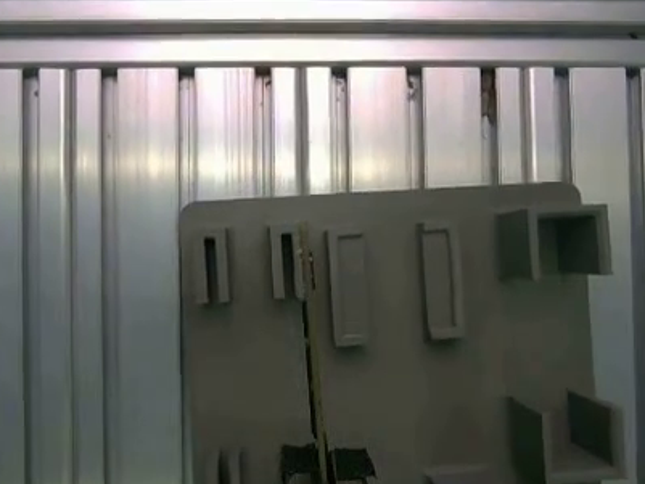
Query: Checking: how far is the grey tray at (x=414, y=383) from my camera right now?
Result: 12.8 inches
Query: How far does the camera sit from pixel (x=573, y=102)?
Result: 13.6 inches
Query: Distance of pixel (x=353, y=332) from the lens?
Result: 12.3 inches
Query: Now find how far pixel (x=353, y=332) is from the grey tray at (x=414, y=383).
Result: 1.7 inches
Query: Depth to pixel (x=330, y=324), please.
Result: 12.5 inches
